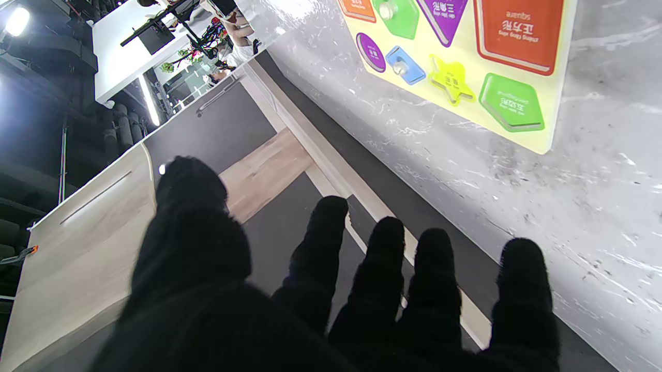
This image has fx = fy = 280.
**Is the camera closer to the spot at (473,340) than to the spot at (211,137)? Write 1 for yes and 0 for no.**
1

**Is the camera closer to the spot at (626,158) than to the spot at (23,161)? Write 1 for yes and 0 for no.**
1

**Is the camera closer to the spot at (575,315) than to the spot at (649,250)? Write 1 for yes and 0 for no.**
0

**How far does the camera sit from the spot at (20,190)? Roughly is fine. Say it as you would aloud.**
Seventy-nine inches.

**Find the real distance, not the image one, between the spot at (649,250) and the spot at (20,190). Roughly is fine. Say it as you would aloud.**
One hundred twenty-two inches.

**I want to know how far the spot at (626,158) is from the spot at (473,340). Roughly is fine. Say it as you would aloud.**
Sixteen inches.

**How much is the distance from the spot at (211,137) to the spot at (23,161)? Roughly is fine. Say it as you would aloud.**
Eighty-eight inches.

